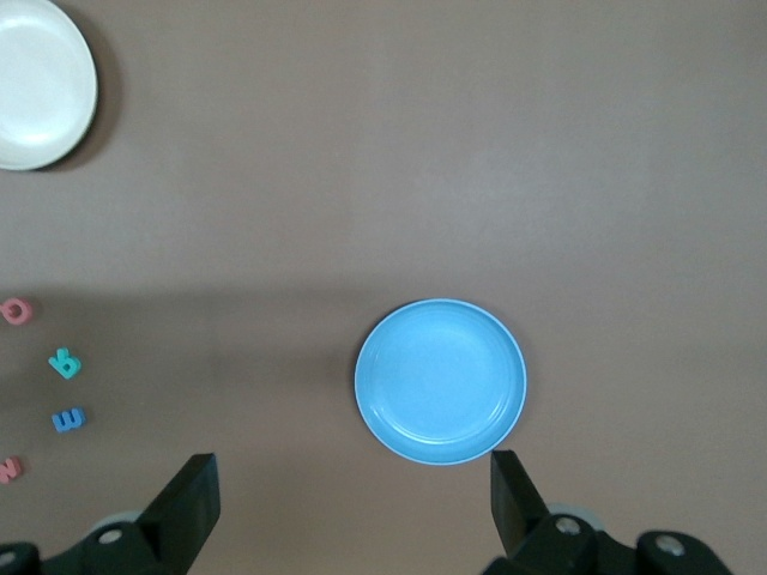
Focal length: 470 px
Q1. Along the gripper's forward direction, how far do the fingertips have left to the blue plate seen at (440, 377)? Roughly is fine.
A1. 0.38 metres

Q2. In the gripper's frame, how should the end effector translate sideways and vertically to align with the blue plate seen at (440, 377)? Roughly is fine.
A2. right by 0.08 metres; down by 0.09 metres

